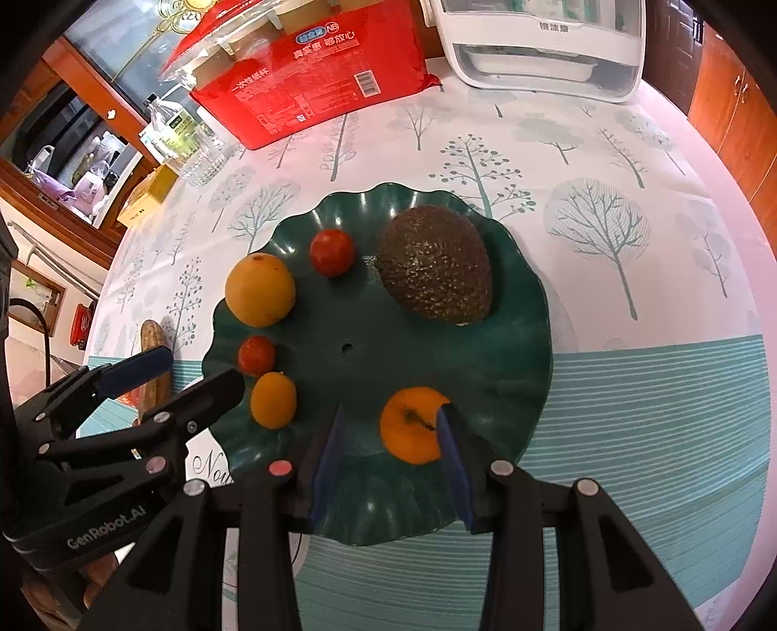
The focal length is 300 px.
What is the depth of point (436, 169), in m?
0.232
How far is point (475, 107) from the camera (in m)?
0.252
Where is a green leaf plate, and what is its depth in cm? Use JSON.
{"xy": [346, 342], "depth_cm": 19.4}
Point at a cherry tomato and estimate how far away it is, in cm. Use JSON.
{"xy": [333, 250], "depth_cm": 19.7}
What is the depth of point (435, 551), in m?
0.143
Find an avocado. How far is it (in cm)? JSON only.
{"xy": [432, 266], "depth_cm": 14.2}
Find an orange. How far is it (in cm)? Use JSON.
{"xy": [408, 417], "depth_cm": 13.7}
